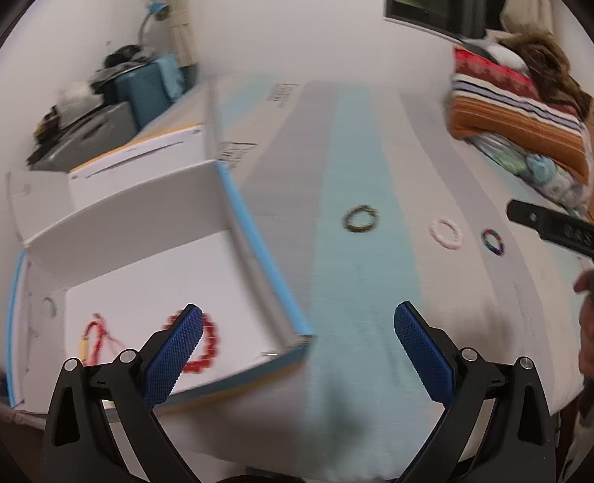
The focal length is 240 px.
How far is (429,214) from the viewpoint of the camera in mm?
395

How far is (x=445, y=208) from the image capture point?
0.41 metres

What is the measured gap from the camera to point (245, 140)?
58.5cm

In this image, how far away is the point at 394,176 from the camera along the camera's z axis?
1.575 feet

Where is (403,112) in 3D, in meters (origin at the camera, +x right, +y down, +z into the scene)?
(0.438, -0.533, 0.803)

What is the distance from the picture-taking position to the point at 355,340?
0.809ft

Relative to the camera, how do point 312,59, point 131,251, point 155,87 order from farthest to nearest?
point 312,59 > point 155,87 > point 131,251

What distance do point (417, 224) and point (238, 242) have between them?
29.7cm

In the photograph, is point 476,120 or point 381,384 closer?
point 381,384

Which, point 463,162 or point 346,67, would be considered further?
point 346,67

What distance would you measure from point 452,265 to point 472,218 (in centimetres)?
17.0

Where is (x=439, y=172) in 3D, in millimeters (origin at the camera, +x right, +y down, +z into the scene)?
(370, -179, 520)

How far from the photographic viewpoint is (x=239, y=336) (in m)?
0.25

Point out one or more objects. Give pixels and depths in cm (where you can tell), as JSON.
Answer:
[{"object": "open white cardboard box", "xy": [238, 216], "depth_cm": 21.0}, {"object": "red bead bracelet", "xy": [211, 347]}]

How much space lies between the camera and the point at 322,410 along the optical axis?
0.20 m

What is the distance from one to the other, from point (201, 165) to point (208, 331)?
0.20m

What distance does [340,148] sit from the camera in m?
0.56

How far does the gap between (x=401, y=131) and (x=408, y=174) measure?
0.965 feet
